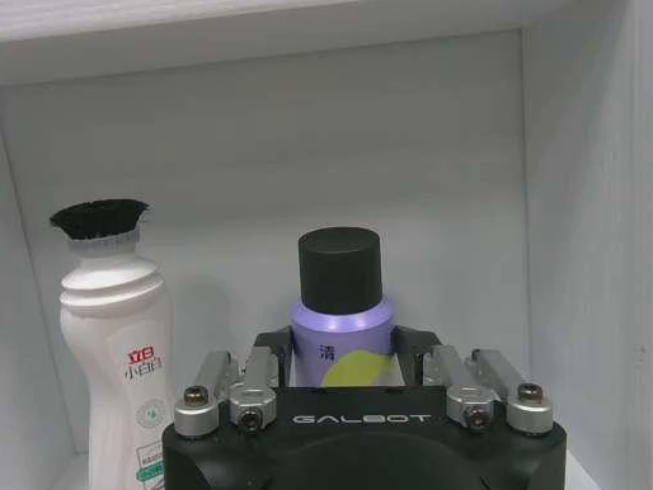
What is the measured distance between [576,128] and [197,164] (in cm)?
17.8

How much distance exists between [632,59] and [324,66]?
138mm

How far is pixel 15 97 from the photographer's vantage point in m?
0.248

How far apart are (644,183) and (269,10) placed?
13.2 centimetres

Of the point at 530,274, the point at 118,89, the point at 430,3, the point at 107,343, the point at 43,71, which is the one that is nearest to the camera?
the point at 430,3

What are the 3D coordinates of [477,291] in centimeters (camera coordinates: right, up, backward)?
(8.2, -2.5, -27.6)

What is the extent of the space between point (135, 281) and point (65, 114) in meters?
0.117

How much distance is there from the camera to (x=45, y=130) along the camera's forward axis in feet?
0.827

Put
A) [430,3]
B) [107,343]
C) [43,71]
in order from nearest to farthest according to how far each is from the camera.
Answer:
[430,3]
[107,343]
[43,71]

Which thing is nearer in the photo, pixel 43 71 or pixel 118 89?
pixel 43 71

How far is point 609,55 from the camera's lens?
0.561 feet

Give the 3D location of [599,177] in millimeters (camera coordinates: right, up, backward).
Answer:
(103, 26, -187)

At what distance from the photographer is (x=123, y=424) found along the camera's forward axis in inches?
7.78

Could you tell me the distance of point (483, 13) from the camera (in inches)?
7.76

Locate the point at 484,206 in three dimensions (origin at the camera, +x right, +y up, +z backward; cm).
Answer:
(8.4, 2.1, -26.6)

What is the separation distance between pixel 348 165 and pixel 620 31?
5.25 inches

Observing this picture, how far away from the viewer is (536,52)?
0.758ft

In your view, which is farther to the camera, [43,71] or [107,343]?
[43,71]

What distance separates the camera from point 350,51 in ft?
0.812

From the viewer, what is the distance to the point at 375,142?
0.258 m

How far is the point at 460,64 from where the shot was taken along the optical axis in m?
0.250

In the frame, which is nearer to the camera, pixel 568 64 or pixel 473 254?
pixel 568 64

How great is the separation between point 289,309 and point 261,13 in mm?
161
